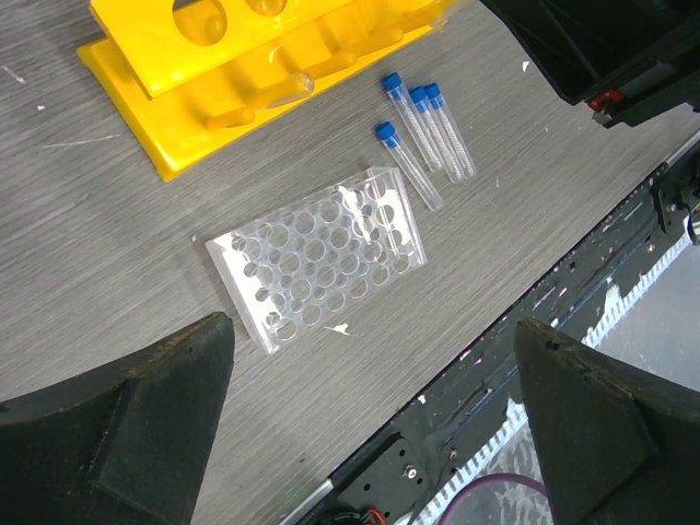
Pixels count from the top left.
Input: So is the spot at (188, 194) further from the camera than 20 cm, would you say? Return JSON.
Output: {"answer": true}
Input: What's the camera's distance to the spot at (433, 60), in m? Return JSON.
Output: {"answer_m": 0.363}
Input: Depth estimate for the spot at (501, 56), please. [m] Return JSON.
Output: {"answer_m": 0.394}
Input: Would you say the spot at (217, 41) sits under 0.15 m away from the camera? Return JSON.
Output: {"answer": false}
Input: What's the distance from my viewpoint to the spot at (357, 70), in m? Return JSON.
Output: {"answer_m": 0.322}
